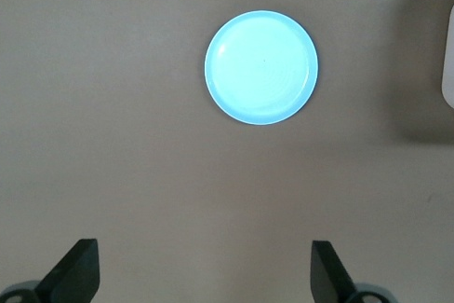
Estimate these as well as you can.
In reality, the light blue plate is 18.5 cm wide.
